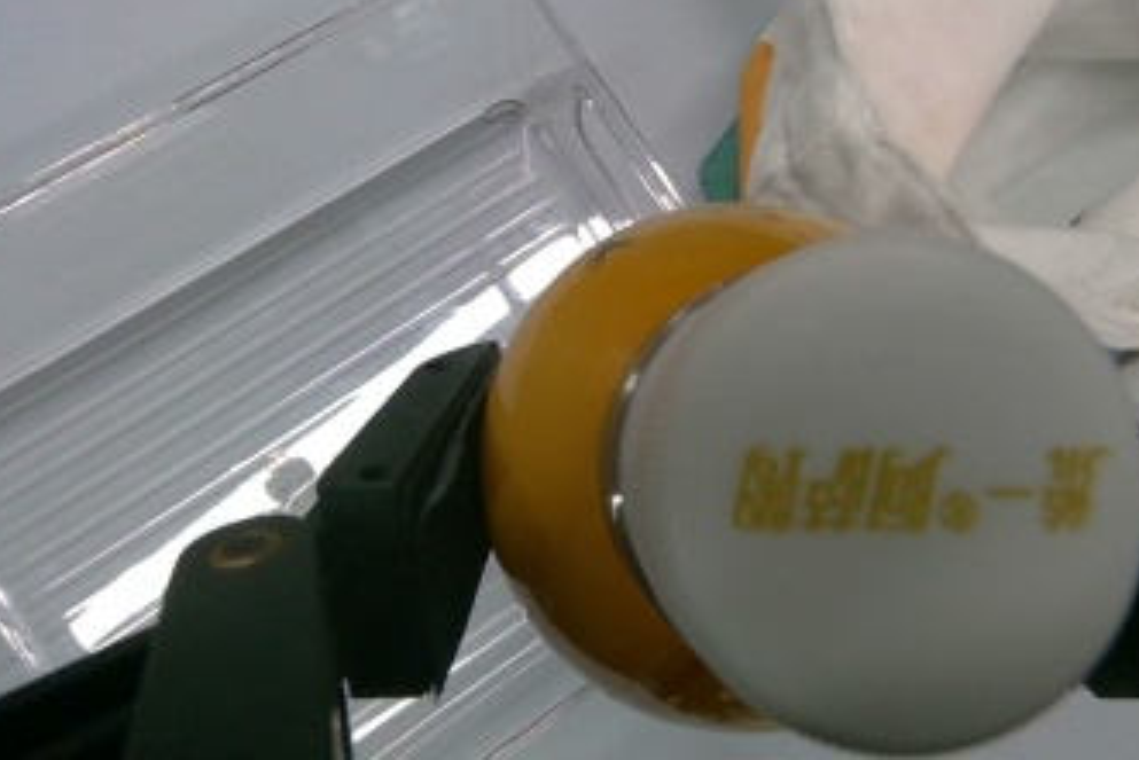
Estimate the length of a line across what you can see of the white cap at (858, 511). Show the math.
True span ≈ 3.5 cm
Edge pixels: (665, 608), (1117, 382)
Span in the image = √((1117 − 665)² + (608 − 382)²) = 505 px
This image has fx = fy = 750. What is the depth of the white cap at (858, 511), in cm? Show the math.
Depth = focal length × true span / span in the image = 750 × 3.5 / 505 = 5.2 cm
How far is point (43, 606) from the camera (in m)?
0.216
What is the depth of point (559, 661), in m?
0.236
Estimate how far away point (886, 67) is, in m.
0.191
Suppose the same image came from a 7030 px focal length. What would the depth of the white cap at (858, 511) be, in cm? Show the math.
Depth = focal length × true span / span in the image = 7030 × 3.5 / 505 = 48.7 cm
